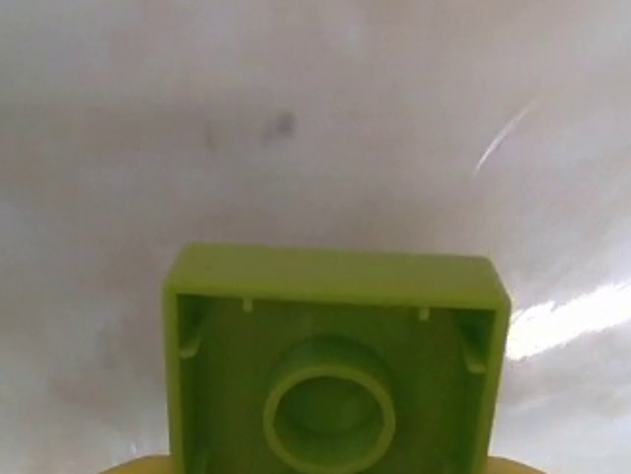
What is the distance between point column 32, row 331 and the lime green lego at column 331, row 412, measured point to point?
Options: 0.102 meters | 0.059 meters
0.059 meters
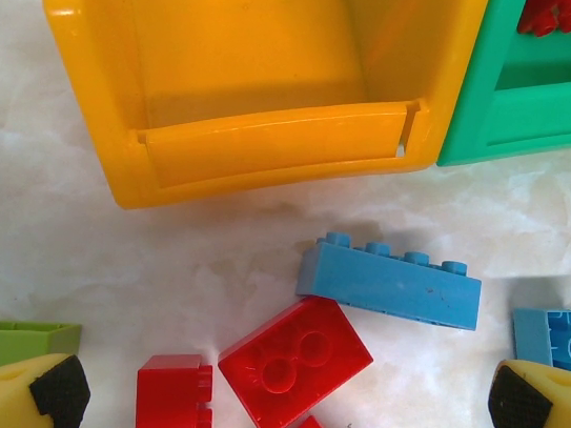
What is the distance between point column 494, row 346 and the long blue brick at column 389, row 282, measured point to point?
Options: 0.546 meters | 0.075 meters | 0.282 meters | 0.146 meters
0.075 meters
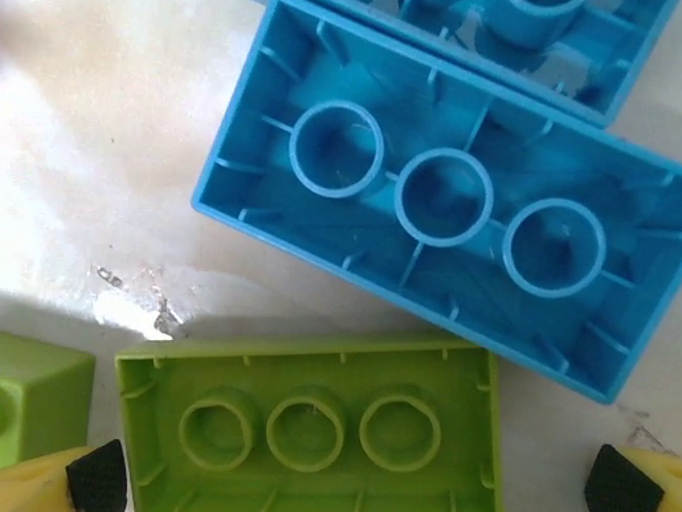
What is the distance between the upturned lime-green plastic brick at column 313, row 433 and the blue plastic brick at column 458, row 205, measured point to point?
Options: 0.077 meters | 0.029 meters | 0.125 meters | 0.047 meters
0.047 meters
